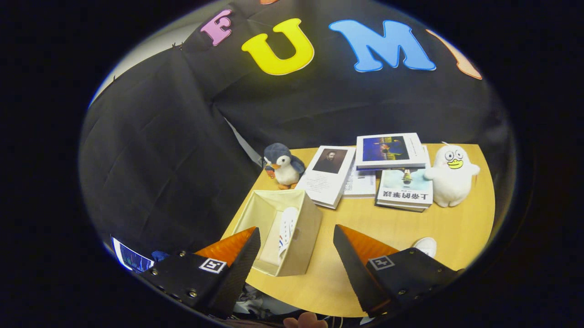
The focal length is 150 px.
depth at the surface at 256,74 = 592 mm
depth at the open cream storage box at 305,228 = 371 mm
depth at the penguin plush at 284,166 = 561 mm
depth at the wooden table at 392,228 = 346 mm
